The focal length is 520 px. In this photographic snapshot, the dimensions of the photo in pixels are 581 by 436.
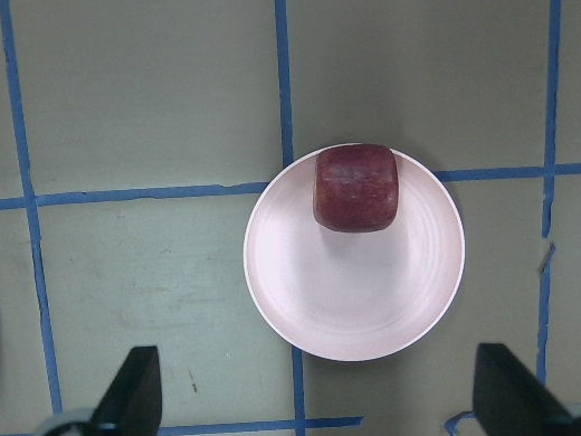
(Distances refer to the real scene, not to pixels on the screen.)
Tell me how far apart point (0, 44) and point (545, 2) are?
47.4 centimetres

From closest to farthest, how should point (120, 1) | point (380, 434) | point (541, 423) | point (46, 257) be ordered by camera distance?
point (541, 423) < point (120, 1) < point (46, 257) < point (380, 434)

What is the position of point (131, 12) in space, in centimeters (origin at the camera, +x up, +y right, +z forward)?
(17.6, -13.7, 45.1)

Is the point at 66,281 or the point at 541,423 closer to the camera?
the point at 541,423

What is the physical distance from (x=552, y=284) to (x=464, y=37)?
244mm

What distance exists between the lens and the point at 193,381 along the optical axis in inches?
19.82

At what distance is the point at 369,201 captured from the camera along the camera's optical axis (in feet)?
1.30

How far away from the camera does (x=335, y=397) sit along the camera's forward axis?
1.676 ft

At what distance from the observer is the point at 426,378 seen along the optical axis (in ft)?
1.68

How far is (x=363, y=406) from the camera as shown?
0.51 metres

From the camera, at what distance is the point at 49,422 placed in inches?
19.03

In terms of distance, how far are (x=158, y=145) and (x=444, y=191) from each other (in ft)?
0.84

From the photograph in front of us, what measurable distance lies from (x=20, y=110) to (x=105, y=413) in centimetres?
42.6

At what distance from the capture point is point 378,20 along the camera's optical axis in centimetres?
45.9

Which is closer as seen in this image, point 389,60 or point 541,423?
point 541,423

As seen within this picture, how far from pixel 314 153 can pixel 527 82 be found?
0.20 m

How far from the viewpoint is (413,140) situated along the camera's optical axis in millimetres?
476

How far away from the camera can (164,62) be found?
0.46 m

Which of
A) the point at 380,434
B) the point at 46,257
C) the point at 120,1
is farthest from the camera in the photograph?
the point at 380,434

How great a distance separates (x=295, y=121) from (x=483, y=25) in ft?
0.60

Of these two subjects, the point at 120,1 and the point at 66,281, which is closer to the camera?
the point at 120,1

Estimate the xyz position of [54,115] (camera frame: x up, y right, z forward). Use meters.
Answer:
(0.091, -0.210, 0.461)

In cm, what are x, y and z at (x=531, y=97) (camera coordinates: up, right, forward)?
(10.7, 21.4, 47.3)
